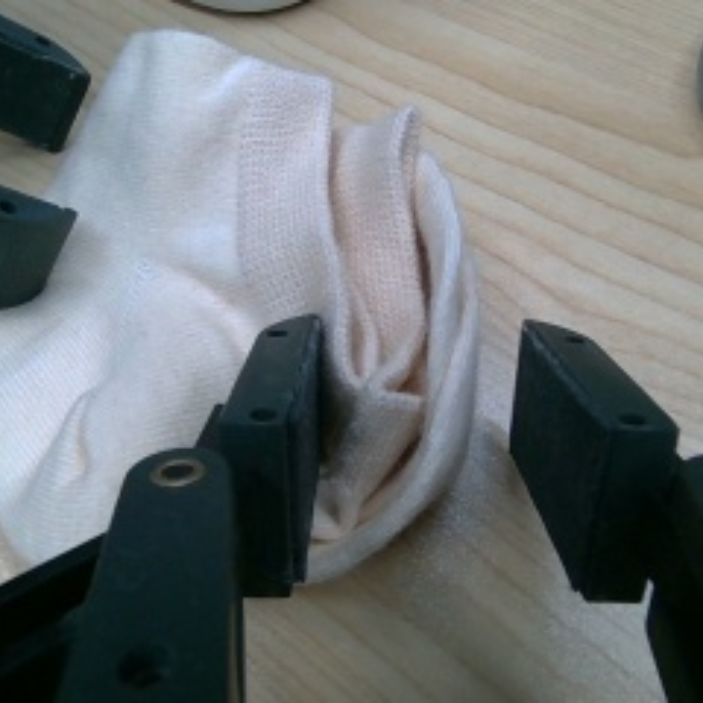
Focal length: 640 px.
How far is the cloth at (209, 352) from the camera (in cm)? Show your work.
Physical span ≈ 9.0 cm
Opposite edges: (28, 557), (418, 116)
Apparent span = √((418 − 28)² + (557 − 116)²) = 589 px
Depth = focal length × physical span ÷ apparent span = 640 × 9.0 ÷ 589 = 9.8 cm
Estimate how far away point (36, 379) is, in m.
0.10
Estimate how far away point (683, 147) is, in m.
0.15
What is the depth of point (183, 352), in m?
0.10
